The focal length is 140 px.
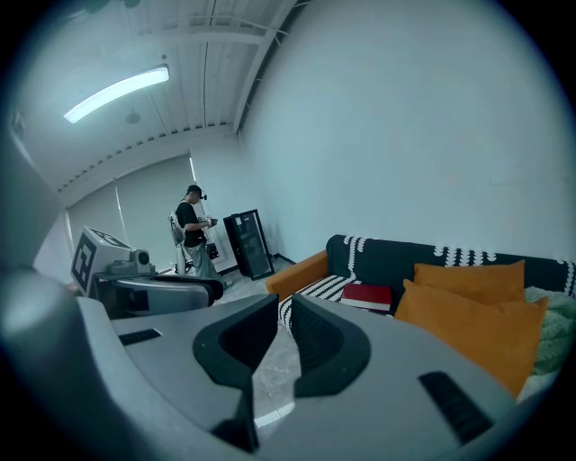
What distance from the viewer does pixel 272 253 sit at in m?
2.68

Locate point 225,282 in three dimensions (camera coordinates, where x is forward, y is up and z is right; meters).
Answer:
(2.022, -0.859, -1.004)

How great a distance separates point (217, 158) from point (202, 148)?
1.247 feet

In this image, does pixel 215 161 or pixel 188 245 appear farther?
pixel 215 161

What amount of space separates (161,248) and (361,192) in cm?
328.6

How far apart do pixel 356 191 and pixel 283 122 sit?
1.09 metres

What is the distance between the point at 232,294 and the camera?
1.82 metres

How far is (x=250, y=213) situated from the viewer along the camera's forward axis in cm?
192.9

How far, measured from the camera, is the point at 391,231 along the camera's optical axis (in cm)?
70.4

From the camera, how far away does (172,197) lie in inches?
84.31

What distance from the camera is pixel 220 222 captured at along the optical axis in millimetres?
2454

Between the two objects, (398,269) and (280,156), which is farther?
(280,156)

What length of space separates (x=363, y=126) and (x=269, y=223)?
207.9 cm

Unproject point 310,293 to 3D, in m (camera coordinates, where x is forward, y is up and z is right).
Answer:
(0.900, -0.455, 0.161)

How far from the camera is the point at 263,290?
1.77m

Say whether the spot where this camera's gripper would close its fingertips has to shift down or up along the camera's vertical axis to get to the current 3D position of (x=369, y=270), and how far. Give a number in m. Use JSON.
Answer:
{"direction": "down", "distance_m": 0.217}

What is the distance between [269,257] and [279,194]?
0.95 metres

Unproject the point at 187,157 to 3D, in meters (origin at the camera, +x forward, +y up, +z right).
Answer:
(2.170, 1.445, -1.986)

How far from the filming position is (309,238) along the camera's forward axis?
4.989ft

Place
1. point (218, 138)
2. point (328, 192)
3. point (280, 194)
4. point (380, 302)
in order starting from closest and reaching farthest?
1. point (380, 302)
2. point (328, 192)
3. point (280, 194)
4. point (218, 138)

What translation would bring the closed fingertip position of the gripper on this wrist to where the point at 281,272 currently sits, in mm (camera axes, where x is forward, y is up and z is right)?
(904, -274, -39)

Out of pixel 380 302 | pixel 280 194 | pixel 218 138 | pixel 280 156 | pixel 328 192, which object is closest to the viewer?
pixel 380 302

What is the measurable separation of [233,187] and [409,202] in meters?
2.61

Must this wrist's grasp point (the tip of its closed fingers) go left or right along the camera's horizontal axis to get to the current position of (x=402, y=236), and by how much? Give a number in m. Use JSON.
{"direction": "right", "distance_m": 0.669}

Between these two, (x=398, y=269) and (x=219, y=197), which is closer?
(x=398, y=269)

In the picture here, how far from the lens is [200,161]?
2.19 m

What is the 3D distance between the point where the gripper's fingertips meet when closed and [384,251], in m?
0.84
